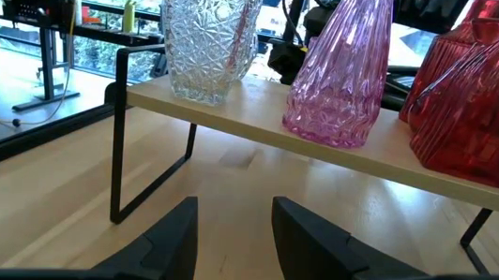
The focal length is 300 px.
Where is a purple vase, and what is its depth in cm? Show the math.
Pixel: (333, 99)
Endpoints: (311, 53), (386, 70)
Size in pixels = √((386 − 311)² + (70 − 53)²) = 77 px
Real size ≈ 5.2 cm
Depth = focal length × real size / size in pixels = 300 × 5.2 / 77 = 20.3 cm
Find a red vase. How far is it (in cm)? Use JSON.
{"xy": [452, 44], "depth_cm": 25.9}
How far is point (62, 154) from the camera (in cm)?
43.0
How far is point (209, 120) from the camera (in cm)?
23.9
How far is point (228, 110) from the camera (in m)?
0.250
